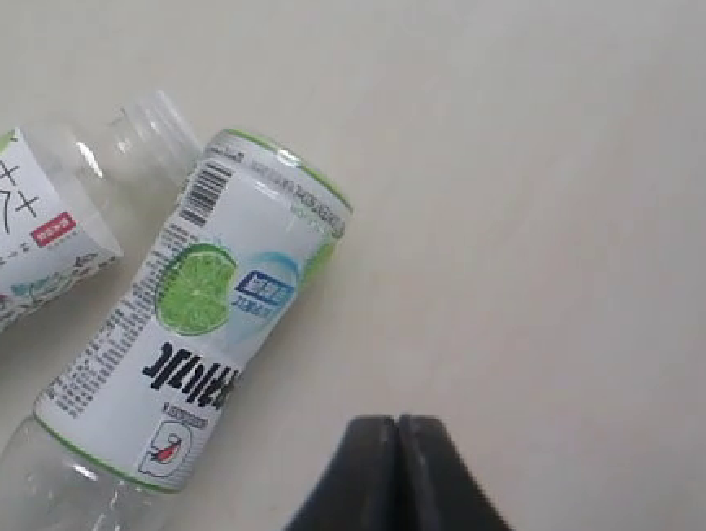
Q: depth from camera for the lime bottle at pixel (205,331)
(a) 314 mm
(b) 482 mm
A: a
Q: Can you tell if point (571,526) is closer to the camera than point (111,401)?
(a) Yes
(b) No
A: b
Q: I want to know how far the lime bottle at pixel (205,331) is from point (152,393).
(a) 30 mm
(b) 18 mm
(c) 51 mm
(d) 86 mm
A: a
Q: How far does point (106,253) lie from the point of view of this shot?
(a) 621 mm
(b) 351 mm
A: b
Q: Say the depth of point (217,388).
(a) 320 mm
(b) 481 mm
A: a
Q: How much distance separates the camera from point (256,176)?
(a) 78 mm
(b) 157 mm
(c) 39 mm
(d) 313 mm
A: d
